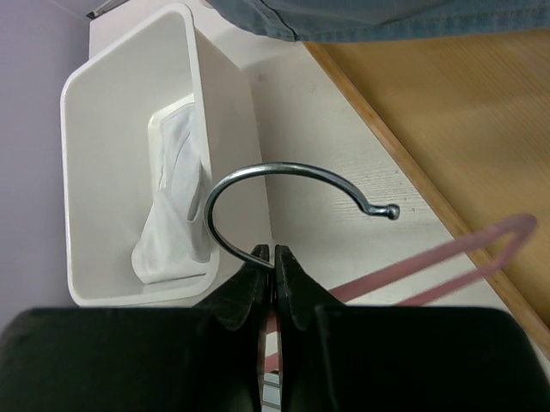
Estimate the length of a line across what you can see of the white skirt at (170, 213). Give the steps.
Physical span ≈ 25.0 cm
Edge pixels: (164, 118), (175, 279)
Span in the image = √((175 − 164)² + (279 − 118)²) = 161 px
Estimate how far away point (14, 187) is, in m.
0.691
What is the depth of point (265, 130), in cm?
51.9
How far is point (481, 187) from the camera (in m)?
0.359
